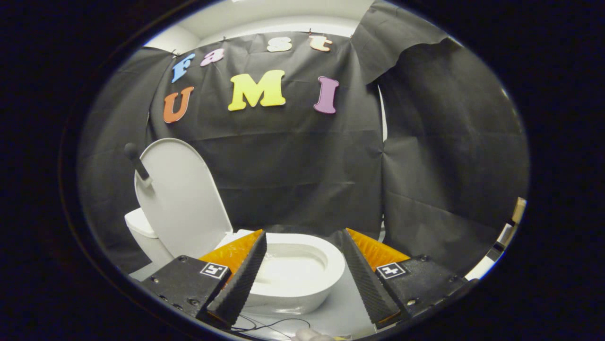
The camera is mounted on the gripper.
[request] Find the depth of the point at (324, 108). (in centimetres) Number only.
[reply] 91.1
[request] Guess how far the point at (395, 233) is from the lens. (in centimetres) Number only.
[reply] 76.8
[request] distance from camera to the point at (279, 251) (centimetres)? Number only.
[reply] 49.8
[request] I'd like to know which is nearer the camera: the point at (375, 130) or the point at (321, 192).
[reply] point at (375, 130)
